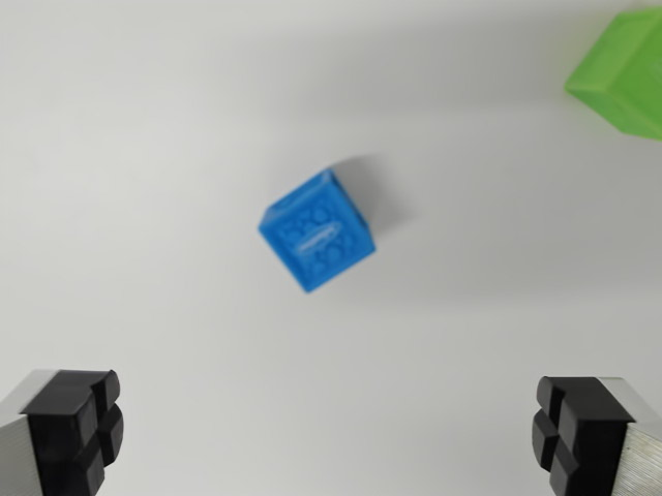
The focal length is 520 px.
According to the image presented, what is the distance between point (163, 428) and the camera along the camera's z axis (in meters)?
0.418

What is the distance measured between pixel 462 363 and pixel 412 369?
0.129 feet

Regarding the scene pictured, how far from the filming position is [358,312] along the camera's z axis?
392 millimetres

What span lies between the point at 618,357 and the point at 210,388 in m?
0.316

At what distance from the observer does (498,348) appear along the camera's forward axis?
0.404 meters

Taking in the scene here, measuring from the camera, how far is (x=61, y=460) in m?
0.091

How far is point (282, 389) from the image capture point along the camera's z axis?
0.410m

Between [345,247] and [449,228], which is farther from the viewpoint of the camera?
[449,228]

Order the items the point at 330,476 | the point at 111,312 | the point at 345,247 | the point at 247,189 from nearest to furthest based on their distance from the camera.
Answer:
the point at 345,247 < the point at 247,189 < the point at 111,312 < the point at 330,476

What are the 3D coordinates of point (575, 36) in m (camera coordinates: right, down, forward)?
(0.151, -0.136, 0.337)

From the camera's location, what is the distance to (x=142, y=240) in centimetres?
37.2

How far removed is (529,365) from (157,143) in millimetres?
318

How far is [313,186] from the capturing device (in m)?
0.329

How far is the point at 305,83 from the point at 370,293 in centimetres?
15.6

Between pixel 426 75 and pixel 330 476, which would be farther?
pixel 330 476

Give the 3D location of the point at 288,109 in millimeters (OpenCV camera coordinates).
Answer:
(-34, -93, 347)

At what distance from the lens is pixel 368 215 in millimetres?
370

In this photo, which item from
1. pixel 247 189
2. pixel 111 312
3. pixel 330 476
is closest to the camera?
pixel 247 189

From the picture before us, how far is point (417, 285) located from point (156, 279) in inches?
7.48

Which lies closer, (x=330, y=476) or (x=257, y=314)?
(x=257, y=314)

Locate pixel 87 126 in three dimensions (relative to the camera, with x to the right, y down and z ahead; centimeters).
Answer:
(-16.6, -8.1, 34.7)

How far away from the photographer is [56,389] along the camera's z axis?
0.097 metres

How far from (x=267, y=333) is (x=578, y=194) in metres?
0.245
